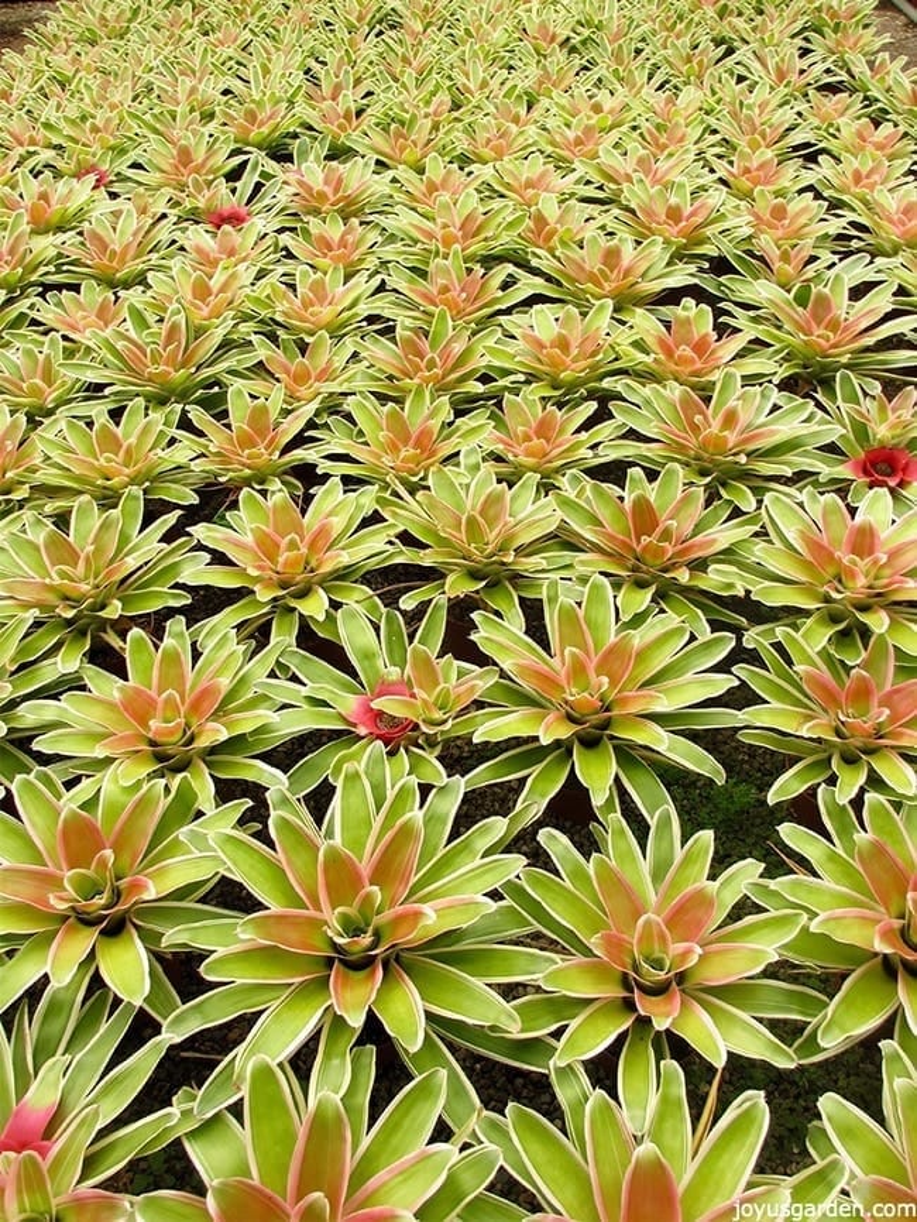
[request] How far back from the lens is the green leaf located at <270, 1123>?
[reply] 1.077 meters
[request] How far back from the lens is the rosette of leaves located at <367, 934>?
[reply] 1.206 meters
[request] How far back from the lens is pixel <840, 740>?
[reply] 1.381 meters
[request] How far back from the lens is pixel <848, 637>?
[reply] 1.502 meters
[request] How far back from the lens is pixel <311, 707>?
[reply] 1.458 meters
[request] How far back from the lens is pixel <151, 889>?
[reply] 1.247 meters
